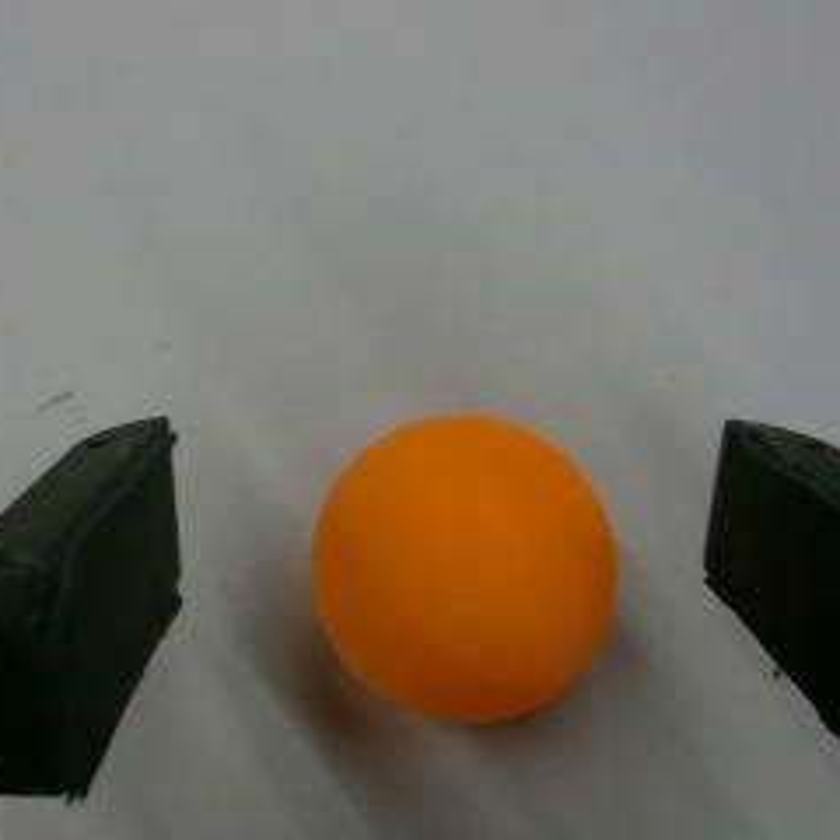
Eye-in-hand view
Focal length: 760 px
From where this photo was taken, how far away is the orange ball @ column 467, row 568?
It's 8.7 cm away.
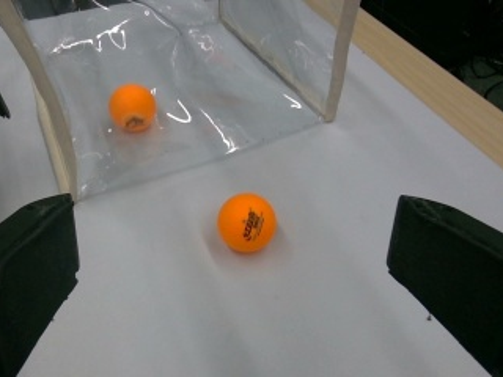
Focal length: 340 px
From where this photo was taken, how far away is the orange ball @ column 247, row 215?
It's 21.7 cm away.
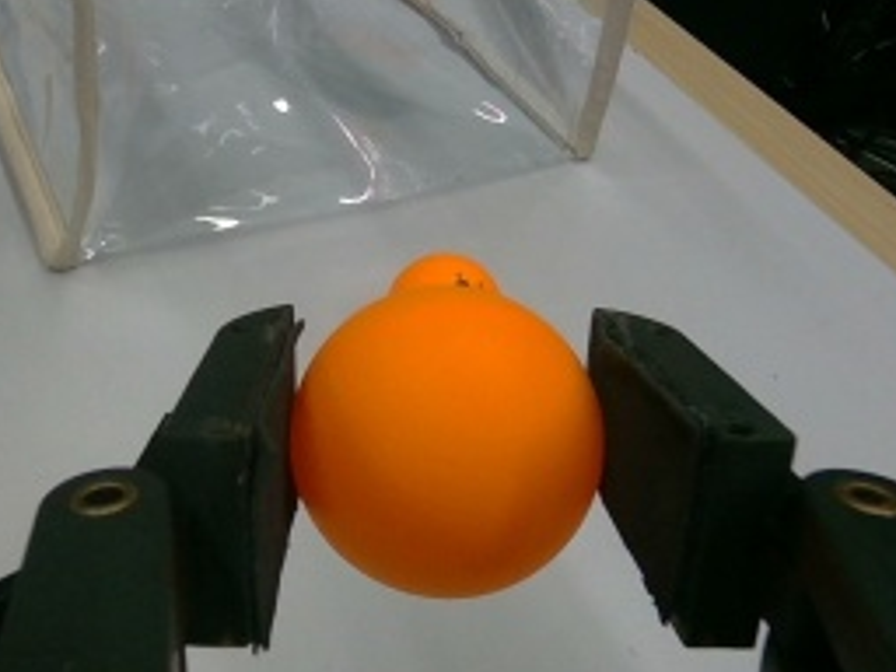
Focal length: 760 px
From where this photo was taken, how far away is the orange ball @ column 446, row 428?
It's 7.9 cm away.
